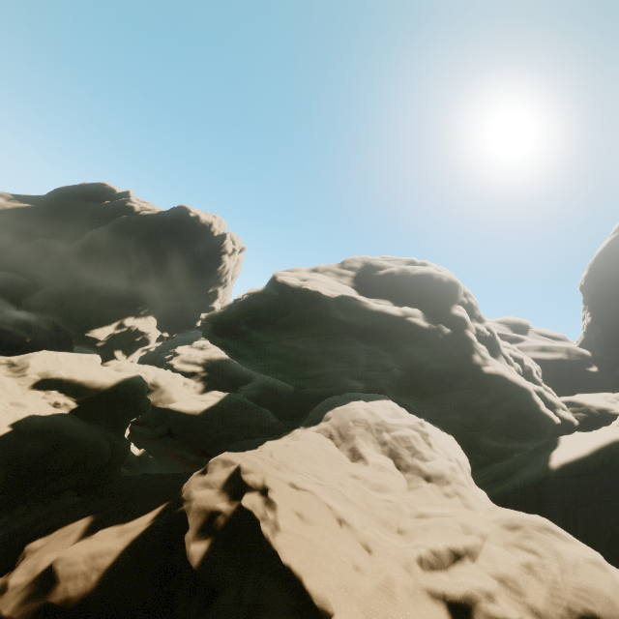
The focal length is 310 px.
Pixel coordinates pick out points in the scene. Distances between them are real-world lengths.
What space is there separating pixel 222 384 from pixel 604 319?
61027 mm

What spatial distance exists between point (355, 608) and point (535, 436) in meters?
32.8

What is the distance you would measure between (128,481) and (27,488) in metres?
10.2

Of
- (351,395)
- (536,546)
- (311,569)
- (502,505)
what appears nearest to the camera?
(311,569)

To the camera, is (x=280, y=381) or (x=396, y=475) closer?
(x=396, y=475)

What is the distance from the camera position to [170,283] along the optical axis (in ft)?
165

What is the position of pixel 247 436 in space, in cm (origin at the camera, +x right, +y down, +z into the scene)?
(-635, 1294, 3150)

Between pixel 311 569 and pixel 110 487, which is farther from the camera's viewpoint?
pixel 110 487

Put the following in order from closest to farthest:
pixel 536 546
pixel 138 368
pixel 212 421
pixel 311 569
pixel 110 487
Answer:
pixel 311 569, pixel 536 546, pixel 110 487, pixel 212 421, pixel 138 368

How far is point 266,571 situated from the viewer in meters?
6.48

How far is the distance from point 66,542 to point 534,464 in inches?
1200

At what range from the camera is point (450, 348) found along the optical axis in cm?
2478

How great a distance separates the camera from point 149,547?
7.27m

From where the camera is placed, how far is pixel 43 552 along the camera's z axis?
748cm

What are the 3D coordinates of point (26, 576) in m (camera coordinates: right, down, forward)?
(-6.22, 5.88, 6.81)

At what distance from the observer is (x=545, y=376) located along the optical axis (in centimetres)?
5094

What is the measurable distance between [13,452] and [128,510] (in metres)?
10.8

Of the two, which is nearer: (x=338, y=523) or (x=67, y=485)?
(x=338, y=523)

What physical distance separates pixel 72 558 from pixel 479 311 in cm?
3777

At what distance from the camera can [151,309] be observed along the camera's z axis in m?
47.0

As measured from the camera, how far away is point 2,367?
20125 millimetres

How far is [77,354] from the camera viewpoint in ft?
77.9

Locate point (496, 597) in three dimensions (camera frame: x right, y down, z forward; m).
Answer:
(3.77, 5.79, 6.23)
